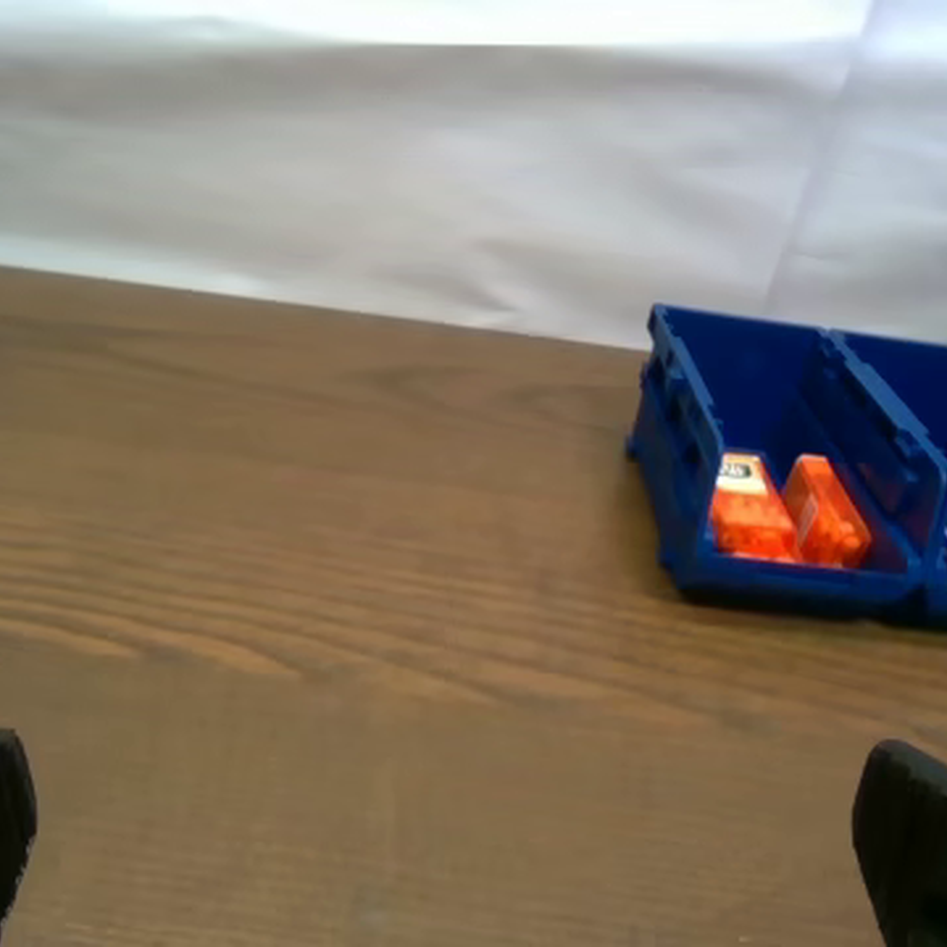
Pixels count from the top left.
The camera depth at the orange box at (832, 537) is 36.9 centimetres.
The lateral correction needed for the orange box at (832, 537) is to the right.
